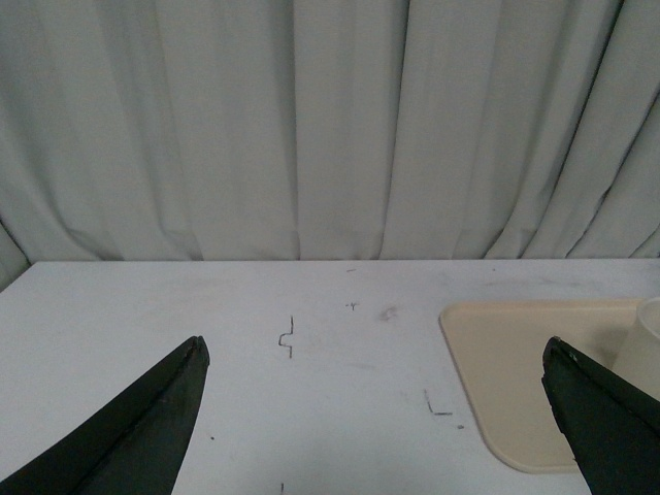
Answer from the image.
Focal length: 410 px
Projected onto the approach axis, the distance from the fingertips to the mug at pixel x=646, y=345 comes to 7.8 in.
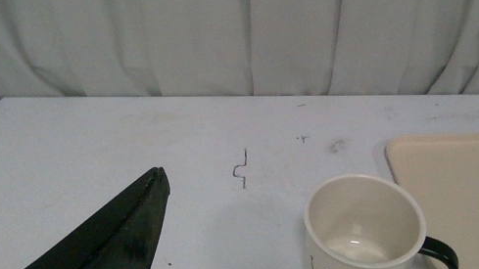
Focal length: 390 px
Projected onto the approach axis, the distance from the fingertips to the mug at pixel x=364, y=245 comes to 7.0 in.
